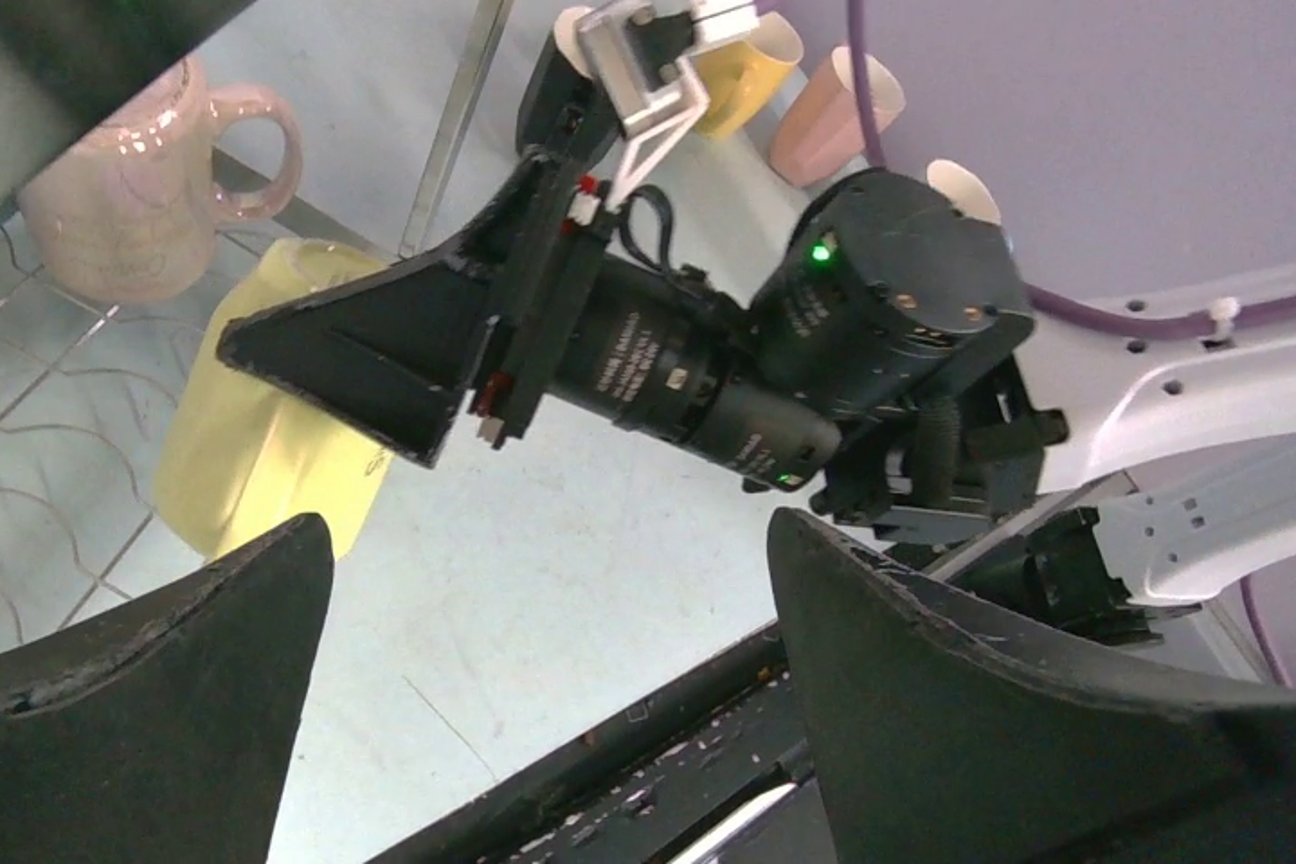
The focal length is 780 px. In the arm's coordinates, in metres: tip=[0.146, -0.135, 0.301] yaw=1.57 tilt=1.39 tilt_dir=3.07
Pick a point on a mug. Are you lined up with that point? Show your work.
Mug: at (126, 206)
Going straight down, the gripper lands at: (324, 731)
Offset right in the image ≈ -0.130 m
Offset up in the image ≈ 0.195 m
Image right, in the arm's axes = (cos(yaw), sin(yaw)) = (cos(1.57), sin(1.57)) = (0.001, 1.000)
Image up, in the arm's axes = (-sin(yaw), cos(yaw)) = (-1.000, 0.001)
Move = offset right × image right + offset up × image up = -0.130 × (0.001, 1.000) + 0.195 × (-1.000, 0.001) = (-0.195, -0.130) m
New position = tip + move = (0.146, -0.135) + (-0.195, -0.130) = (-0.049, -0.265) m
Distance to move = √((-0.195)² + (-0.130)²) = 0.234 m
Lined up (within 0.02 m)? 0.234 ≥ 0.02, so no
